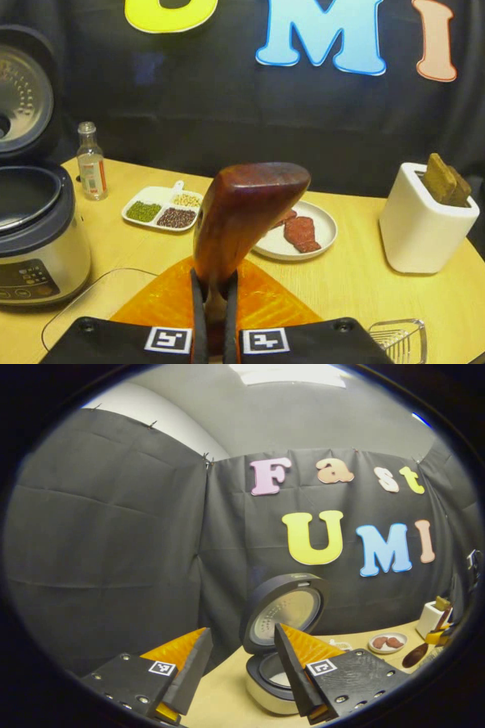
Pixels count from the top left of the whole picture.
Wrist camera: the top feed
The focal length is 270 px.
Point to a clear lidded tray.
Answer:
(84, 304)

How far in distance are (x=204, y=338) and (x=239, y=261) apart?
1.55 inches

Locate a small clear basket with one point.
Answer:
(401, 342)

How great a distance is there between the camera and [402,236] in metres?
0.402

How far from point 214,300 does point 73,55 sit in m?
0.904

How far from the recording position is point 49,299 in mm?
237

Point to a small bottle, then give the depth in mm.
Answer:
[90,163], 501 mm

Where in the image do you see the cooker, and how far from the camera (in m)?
(13, 237), 0.189 m

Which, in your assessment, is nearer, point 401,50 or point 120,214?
point 120,214

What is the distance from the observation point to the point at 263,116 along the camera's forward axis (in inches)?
28.18

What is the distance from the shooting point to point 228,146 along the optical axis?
0.762m

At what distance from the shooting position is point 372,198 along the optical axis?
67.2 centimetres

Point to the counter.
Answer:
[452, 313]

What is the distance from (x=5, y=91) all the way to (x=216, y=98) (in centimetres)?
54.8

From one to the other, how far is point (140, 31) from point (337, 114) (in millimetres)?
641

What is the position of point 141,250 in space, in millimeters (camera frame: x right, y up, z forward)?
(-178, -144, 436)

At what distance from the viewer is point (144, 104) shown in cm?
70.9

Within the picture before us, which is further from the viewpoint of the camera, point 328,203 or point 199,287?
point 328,203

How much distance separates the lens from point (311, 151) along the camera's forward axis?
2.475 ft

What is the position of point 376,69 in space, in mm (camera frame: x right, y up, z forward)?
(402, 347, 626)

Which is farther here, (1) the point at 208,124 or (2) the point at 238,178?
(1) the point at 208,124

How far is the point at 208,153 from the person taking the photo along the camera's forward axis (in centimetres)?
77.5

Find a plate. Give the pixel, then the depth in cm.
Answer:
[326,232], 50.6 cm
